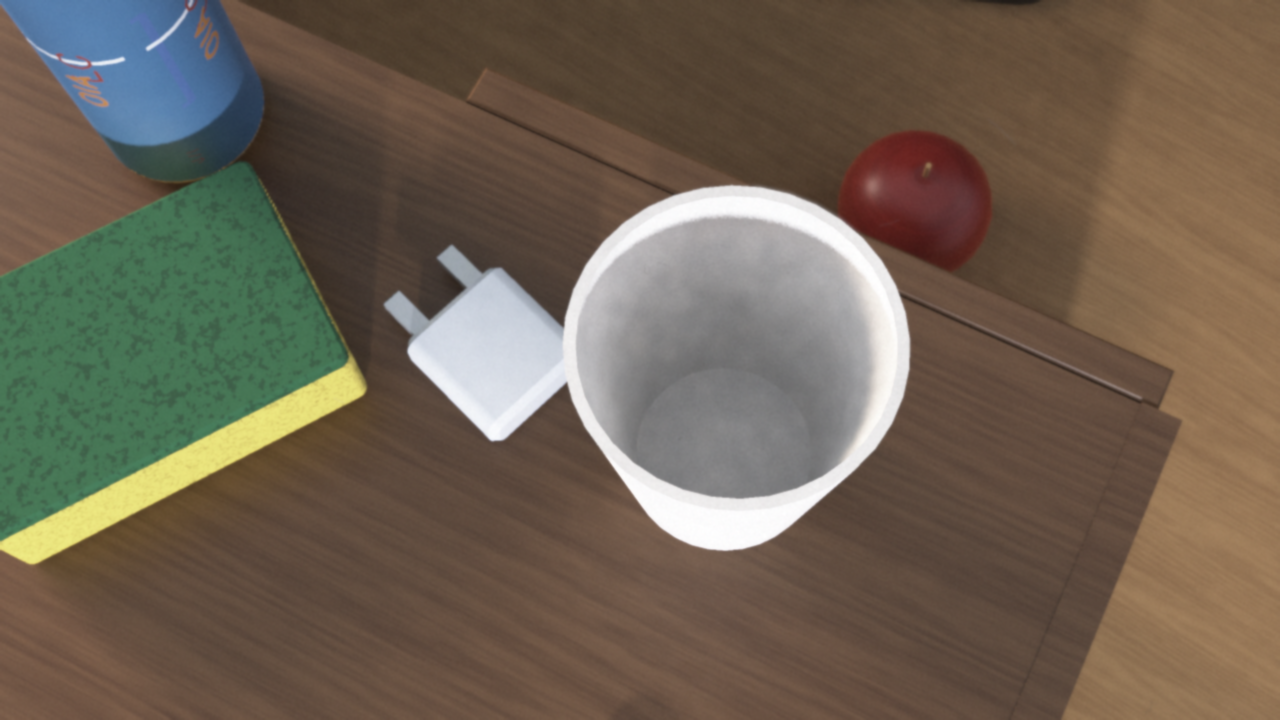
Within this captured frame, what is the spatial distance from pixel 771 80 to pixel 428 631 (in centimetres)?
43.6

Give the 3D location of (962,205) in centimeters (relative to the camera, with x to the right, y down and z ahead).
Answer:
(14.8, -7.1, 70.2)

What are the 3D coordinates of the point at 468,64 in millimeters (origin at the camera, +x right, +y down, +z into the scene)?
(-90, -155, 803)

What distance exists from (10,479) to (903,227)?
41.5 centimetres

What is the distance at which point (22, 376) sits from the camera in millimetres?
438

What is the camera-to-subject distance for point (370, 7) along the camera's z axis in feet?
2.67

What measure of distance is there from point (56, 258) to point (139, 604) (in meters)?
0.10

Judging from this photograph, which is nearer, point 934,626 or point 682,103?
point 934,626

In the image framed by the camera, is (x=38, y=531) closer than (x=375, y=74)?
Yes

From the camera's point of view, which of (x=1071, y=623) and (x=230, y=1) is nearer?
(x=1071, y=623)

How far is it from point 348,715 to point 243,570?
0.05m

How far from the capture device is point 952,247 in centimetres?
70.8

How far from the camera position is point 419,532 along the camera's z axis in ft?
1.49

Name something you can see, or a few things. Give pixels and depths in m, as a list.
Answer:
- cup (735, 359): 0.460 m

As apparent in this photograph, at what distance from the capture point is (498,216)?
1.605ft

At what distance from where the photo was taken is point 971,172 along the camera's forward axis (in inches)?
27.89

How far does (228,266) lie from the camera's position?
0.45 meters

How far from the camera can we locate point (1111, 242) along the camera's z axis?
761mm
